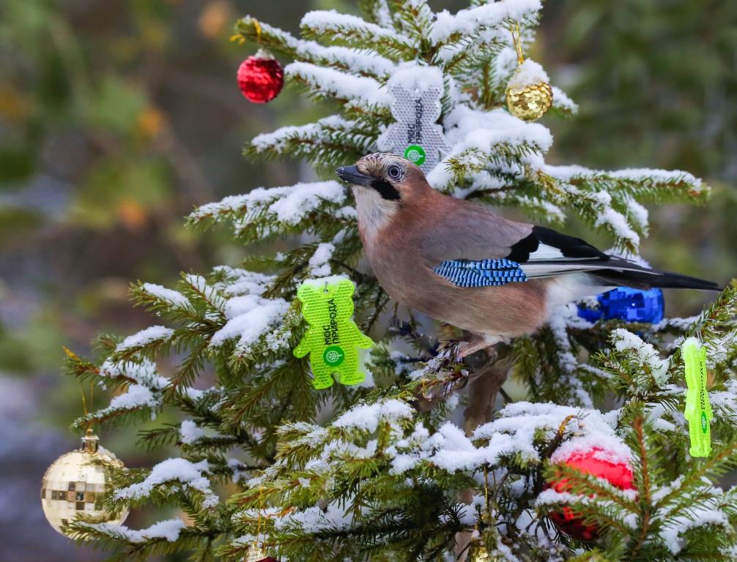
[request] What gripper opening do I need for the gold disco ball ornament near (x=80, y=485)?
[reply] 2.9 inches, roughly.
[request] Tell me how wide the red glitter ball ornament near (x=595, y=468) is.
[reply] It's about 2.4 inches across.
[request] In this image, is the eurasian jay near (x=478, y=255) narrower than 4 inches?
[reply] No.
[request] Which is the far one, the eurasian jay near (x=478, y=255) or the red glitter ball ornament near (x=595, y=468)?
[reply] The eurasian jay is the farther one.
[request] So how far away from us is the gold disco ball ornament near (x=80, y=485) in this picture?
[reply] Its depth is about 36.8 inches.
